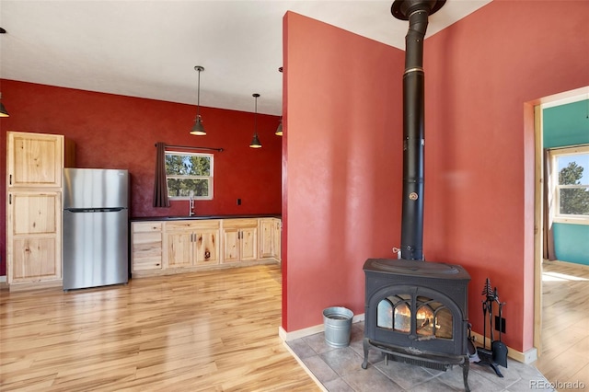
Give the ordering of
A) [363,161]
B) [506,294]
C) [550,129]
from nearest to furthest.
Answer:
[506,294] → [363,161] → [550,129]

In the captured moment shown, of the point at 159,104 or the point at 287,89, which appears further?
the point at 159,104

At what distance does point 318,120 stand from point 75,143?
13.3 ft

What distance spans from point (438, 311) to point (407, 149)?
1213 millimetres

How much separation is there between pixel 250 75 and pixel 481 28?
8.89 feet

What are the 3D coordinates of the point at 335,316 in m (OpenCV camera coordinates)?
(0.37, 1.09, 2.52)

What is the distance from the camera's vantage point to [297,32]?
2.47m

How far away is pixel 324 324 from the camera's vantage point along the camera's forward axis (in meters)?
2.47

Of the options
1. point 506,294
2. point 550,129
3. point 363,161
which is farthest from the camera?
point 550,129

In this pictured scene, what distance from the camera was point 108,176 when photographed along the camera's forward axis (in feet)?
12.9

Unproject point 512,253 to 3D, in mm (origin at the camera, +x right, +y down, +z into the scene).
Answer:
(1711, 452, 2184)

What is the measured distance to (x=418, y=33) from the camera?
222 cm

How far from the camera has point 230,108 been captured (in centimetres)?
534

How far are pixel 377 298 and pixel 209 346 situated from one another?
4.85ft

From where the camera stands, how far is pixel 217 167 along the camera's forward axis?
5.38 metres

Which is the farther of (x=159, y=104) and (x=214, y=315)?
(x=159, y=104)

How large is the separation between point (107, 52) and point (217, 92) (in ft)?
5.19

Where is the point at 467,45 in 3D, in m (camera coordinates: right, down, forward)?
(1.56, -1.35, 2.49)

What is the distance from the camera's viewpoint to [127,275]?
407 cm

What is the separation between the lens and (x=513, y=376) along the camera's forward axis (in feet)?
6.39

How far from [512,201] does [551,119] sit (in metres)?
4.25

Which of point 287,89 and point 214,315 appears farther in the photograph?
point 214,315

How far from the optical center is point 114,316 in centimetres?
294
